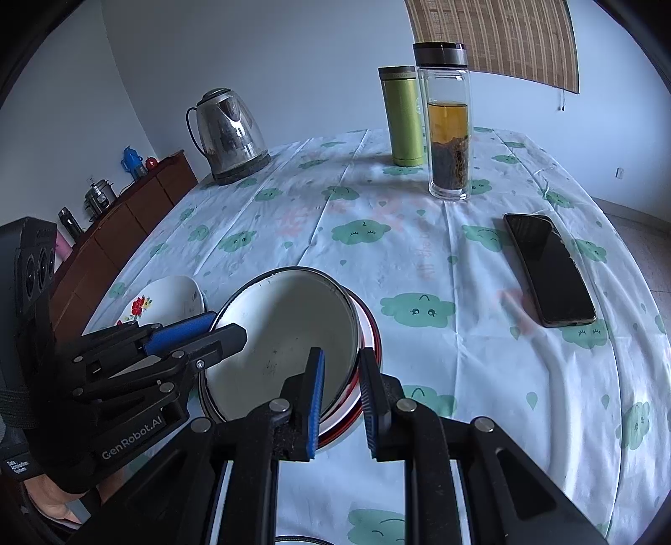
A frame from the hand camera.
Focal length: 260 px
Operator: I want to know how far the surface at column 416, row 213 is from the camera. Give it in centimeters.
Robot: 30.9
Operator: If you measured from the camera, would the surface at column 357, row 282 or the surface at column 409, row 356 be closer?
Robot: surface at column 409, row 356
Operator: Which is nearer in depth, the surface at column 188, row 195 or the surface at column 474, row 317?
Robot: surface at column 474, row 317
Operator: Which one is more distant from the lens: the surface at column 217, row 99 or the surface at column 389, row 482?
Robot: surface at column 217, row 99
